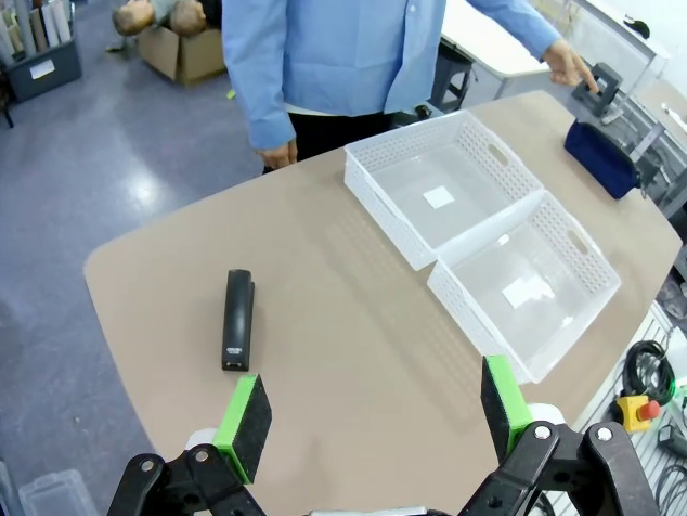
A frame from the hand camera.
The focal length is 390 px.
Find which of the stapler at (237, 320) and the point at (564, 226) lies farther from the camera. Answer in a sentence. Between the stapler at (237, 320) and the point at (564, 226), the more distant from the lens is the point at (564, 226).
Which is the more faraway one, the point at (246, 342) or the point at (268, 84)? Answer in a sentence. Of the two, the point at (246, 342) and the point at (268, 84), the farther is the point at (268, 84).
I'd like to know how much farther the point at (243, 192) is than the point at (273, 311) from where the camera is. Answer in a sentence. Behind the point at (273, 311), at a greater camera distance, sits the point at (243, 192), by 3.4 inches.
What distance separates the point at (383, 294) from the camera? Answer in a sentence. The range from the camera to the point at (383, 294) is 21.4 inches.
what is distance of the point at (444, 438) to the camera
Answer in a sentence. The image puts the point at (444, 438) at a depth of 17.8 inches.
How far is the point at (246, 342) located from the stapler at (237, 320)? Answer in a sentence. A straight line from the point at (246, 342) to the stapler at (237, 320) would be 1.1 inches long.
